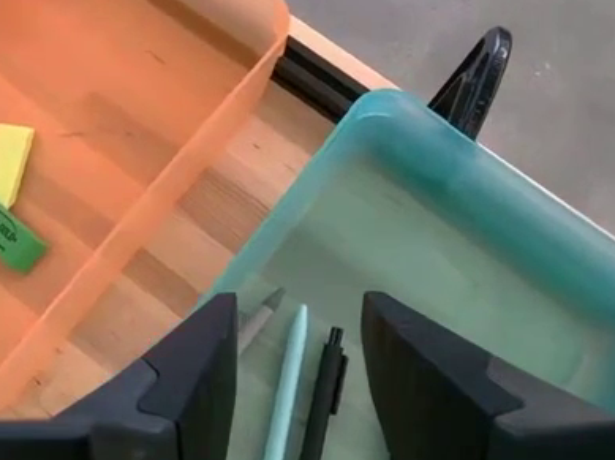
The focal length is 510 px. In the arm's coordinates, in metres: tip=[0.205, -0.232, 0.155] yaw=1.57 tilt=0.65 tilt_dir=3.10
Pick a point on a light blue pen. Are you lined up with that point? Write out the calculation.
Light blue pen: pixel (299, 329)
Spot straight below the gripper: (269, 351)
Error right in the image: about 0.016 m
Error up in the image: about 0.011 m
Image right, in the arm's axes = (cos(yaw), sin(yaw)) = (cos(1.57), sin(1.57)) = (0.001, 1.000)
Image up, in the arm's axes = (-sin(yaw), cos(yaw)) = (-1.000, 0.001)
Move = error right * image right + error up * image up = 0.016 * (0.001, 1.000) + 0.011 * (-1.000, 0.001) = (-0.011, 0.016) m
New position = tip + move = (0.205, -0.232) + (-0.011, 0.016) = (0.194, -0.216) m
Length of the move = sqrt((-0.011)^2 + 0.016^2) = 0.019 m
Lined up (within 0.02 m)? 0.019 < 0.02, so yes
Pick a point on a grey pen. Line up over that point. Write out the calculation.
Grey pen: pixel (253, 324)
Spot straight below the gripper: (269, 351)
Error right in the image: about -0.008 m
Error up in the image: about 0.014 m
Image right, in the arm's axes = (cos(yaw), sin(yaw)) = (cos(1.57), sin(1.57)) = (0.001, 1.000)
Image up, in the arm's axes = (-sin(yaw), cos(yaw)) = (-1.000, 0.001)
Move = error right * image right + error up * image up = -0.008 * (0.001, 1.000) + 0.014 * (-1.000, 0.001) = (-0.014, -0.008) m
New position = tip + move = (0.205, -0.232) + (-0.014, -0.008) = (0.191, -0.240) m
Length of the move = sqrt((-0.014)^2 + (-0.008)^2) = 0.016 m
Lined up before moving (within 0.02 m)? 0.016 < 0.02, so yes
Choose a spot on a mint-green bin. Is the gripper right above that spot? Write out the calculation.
Mint-green bin: pixel (408, 217)
Spot straight below the gripper: (269, 351)
Error right in the image: about 0.079 m
Error up in the image: about 0.074 m
Image right, in the arm's axes = (cos(yaw), sin(yaw)) = (cos(1.57), sin(1.57)) = (0.001, 1.000)
Image up, in the arm's axes = (-sin(yaw), cos(yaw)) = (-1.000, 0.001)
Move = error right * image right + error up * image up = 0.079 * (0.001, 1.000) + 0.074 * (-1.000, 0.001) = (-0.074, 0.079) m
New position = tip + move = (0.205, -0.232) + (-0.074, 0.079) = (0.131, -0.153) m
Length of the move = sqrt((-0.074)^2 + 0.079^2) = 0.108 m
Lined up (within 0.02 m)? 0.108 >= 0.02, so no
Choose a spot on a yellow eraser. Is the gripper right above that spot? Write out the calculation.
Yellow eraser: pixel (7, 152)
Spot straight below the gripper: (269, 351)
Error right in the image: about -0.143 m
Error up in the image: about 0.104 m
Image right, in the arm's axes = (cos(yaw), sin(yaw)) = (cos(1.57), sin(1.57)) = (0.001, 1.000)
Image up, in the arm's axes = (-sin(yaw), cos(yaw)) = (-1.000, 0.001)
Move = error right * image right + error up * image up = -0.143 * (0.001, 1.000) + 0.104 * (-1.000, 0.001) = (-0.104, -0.143) m
New position = tip + move = (0.205, -0.232) + (-0.104, -0.143) = (0.101, -0.375) m
Length of the move = sqrt((-0.104)^2 + (-0.143)^2) = 0.177 m
Lined up (within 0.02 m)? 0.177 >= 0.02, so no
